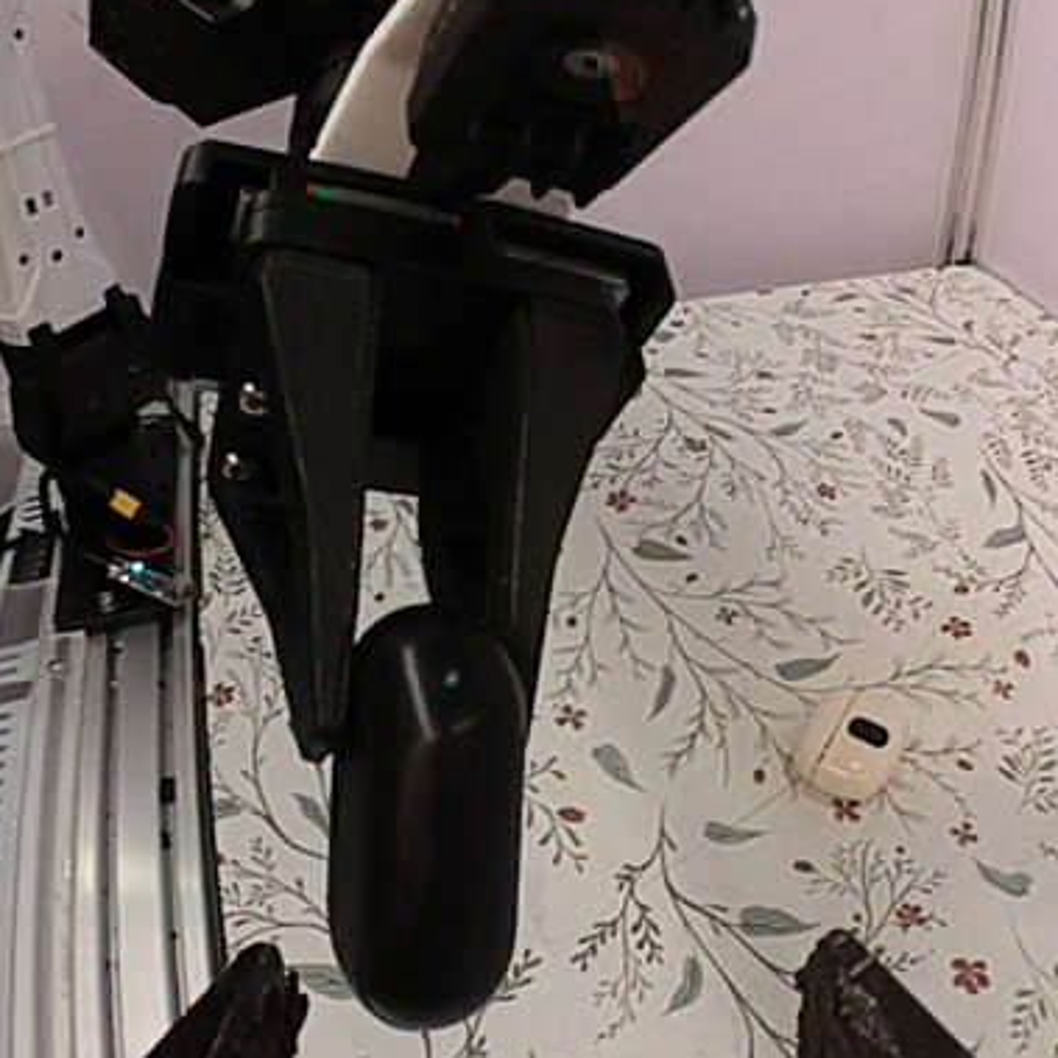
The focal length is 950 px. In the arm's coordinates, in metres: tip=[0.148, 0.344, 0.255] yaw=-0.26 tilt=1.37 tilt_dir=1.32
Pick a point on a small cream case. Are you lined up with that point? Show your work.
Small cream case: at (855, 746)
Going straight down, the gripper lands: below the image
Error right in the image ≈ 0.125 m
Error up in the image ≈ 0.198 m
Image right, in the arm's axes = (cos(yaw), sin(yaw)) = (cos(-0.26), sin(-0.26)) = (0.966, -0.257)
Image up, in the arm's axes = (-sin(yaw), cos(yaw)) = (0.257, 0.966)
Move = error right × image right + error up × image up = 0.125 × (0.966, -0.257) + 0.198 × (0.257, 0.966) = (0.172, 0.159) m
Goal = tip + move = (0.148, 0.344) + (0.172, 0.159) = (0.320, 0.503) m
Length of the move = √(0.172² + 0.159²) = 0.234 m
Lined up (within 0.02 m)? 0.234 ≥ 0.02, so no
